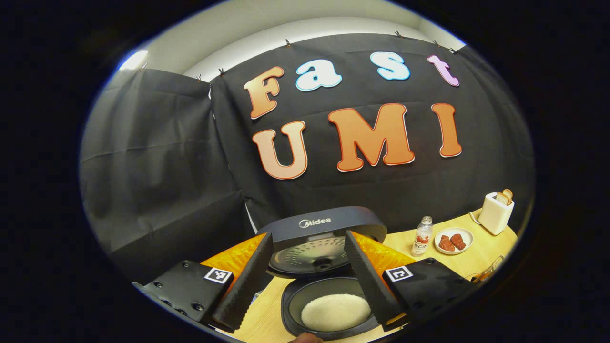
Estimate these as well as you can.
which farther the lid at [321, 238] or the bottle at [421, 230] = bottle
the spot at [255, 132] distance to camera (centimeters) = 84.4
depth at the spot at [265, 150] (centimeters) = 84.5
